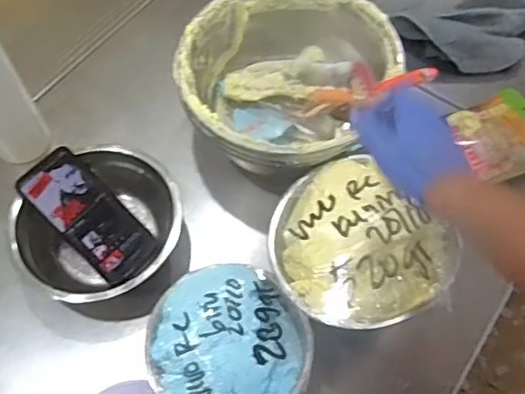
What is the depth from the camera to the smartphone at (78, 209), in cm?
67.9
